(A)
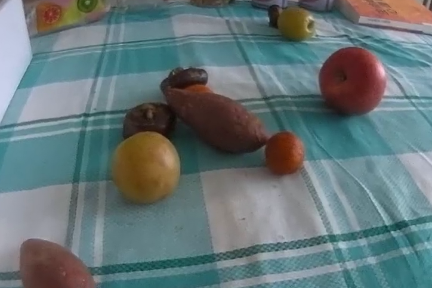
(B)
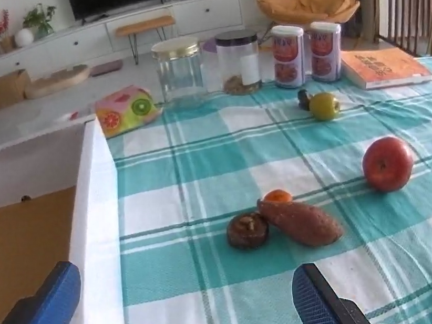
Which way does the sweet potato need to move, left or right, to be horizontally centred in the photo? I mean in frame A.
Right.
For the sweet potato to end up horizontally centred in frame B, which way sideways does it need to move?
Left.
